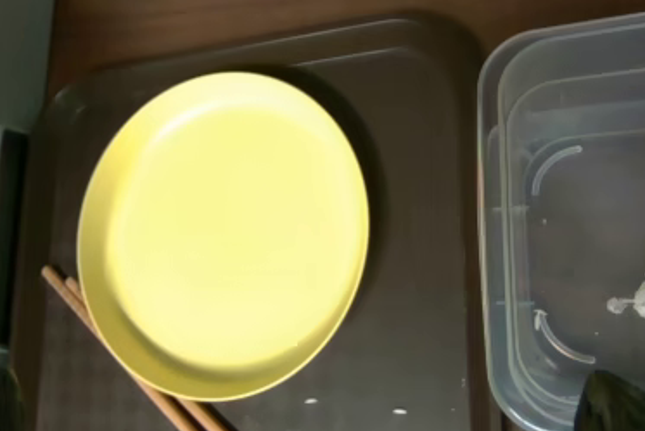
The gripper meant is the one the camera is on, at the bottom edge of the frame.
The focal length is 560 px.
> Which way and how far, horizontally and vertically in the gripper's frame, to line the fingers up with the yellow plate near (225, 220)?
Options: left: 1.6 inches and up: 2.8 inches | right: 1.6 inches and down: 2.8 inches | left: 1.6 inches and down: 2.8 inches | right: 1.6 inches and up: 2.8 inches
left: 1.6 inches and down: 2.8 inches
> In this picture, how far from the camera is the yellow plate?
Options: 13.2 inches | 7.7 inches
13.2 inches
